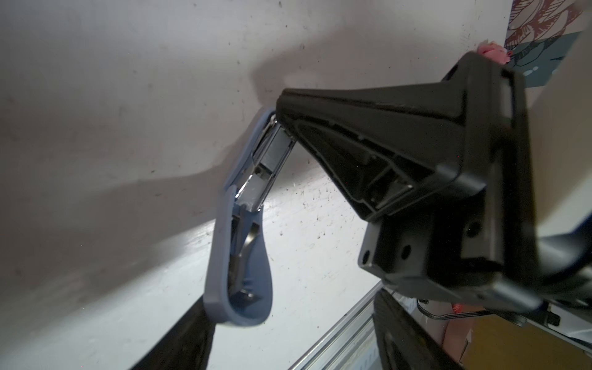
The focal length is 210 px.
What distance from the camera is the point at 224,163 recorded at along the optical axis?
0.118 meters

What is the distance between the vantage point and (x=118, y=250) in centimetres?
9.6

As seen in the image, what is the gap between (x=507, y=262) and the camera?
64 mm

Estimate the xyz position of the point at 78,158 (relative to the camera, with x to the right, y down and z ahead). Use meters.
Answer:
(-0.085, -0.008, 0.082)

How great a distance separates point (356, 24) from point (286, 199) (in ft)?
0.449

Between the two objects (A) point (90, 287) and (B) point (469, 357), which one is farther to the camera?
(B) point (469, 357)

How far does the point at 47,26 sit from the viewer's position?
0.071 m

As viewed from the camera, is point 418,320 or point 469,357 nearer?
point 418,320

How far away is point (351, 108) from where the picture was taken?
91 mm

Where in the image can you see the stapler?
[238, 244]

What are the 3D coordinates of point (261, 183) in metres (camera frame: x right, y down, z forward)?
(-0.019, 0.002, 0.123)

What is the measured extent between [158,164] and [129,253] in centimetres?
4.2

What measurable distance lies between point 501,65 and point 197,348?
170 mm

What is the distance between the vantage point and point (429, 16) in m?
0.226

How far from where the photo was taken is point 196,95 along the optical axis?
10.2cm

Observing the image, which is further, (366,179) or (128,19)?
(366,179)

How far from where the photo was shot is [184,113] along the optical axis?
0.101 meters

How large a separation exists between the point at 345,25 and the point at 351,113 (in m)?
0.103
